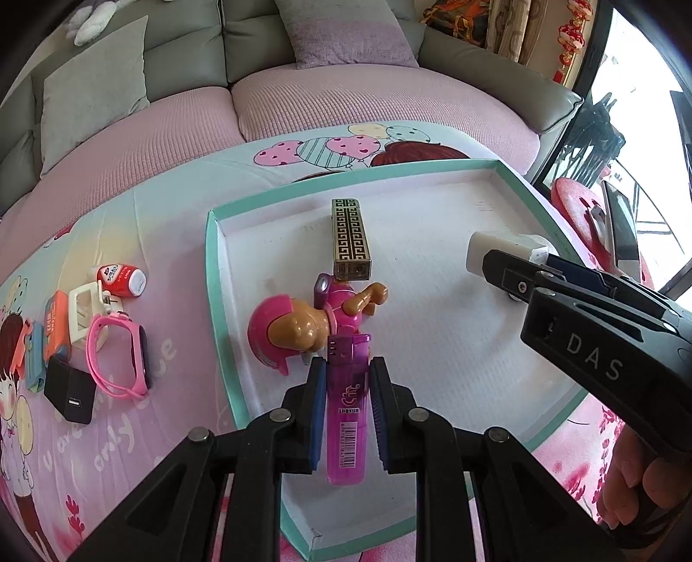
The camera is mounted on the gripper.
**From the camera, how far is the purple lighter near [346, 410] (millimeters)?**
The camera is 110 mm from the purple lighter near [346, 410].

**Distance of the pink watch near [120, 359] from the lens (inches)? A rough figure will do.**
6 in from the camera.

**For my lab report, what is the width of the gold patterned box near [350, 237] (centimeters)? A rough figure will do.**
About 2 cm, judging by the image.

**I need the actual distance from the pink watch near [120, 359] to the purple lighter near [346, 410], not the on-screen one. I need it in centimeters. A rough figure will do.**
It's about 17 cm.

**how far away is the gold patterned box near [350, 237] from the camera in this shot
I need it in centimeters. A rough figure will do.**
The camera is 16 cm from the gold patterned box near [350, 237].

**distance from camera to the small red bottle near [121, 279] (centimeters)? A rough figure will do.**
It's about 15 cm away.

